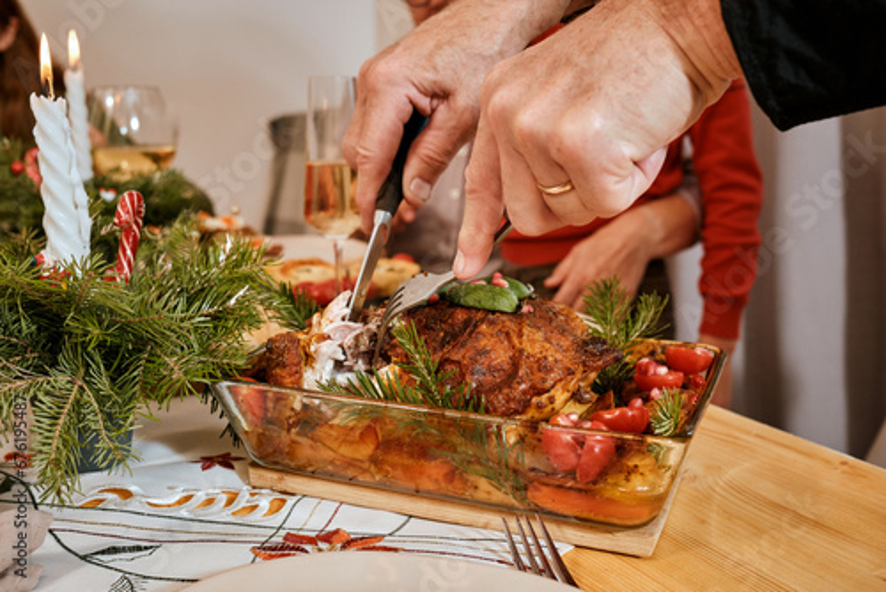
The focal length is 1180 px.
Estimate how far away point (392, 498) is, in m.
0.843
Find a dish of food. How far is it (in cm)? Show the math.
Position in the image: (479, 408)
Endpoints: (213, 390), (699, 419)
Size in pixels = √((699 - 213)² + (419 - 390)²) = 487 px
Real size ≈ 34.3 cm
Distance = focal length × real size / size in pixels = 1180 × 34.3 / 487 = 83.1 cm
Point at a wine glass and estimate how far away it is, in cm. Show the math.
Position in the image: (330, 163)
Endpoints: (326, 77), (337, 293)
Size in pixels = √((337 - 326)² + (293 - 77)²) = 216 px
Real size ≈ 23.7 cm
Distance = focal length × real size / size in pixels = 1180 × 23.7 / 216 = 129.5 cm
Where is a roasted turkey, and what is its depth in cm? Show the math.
Position in the image: (463, 348)
Endpoints: (268, 348), (619, 358)
Size in pixels = √((619 - 268)² + (358 - 348)²) = 351 px
Real size ≈ 25.4 cm
Distance = focal length × real size / size in pixels = 1180 × 25.4 / 351 = 85.4 cm
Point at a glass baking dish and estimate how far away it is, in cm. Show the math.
Position in the image: (459, 451)
Endpoints: (233, 426), (676, 472)
Size in pixels = √((676 - 233)² + (472 - 426)²) = 445 px
Real size ≈ 30.5 cm
Distance = focal length × real size / size in pixels = 1180 × 30.5 / 445 = 80.9 cm
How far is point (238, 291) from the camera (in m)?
0.894
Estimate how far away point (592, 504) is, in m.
0.788
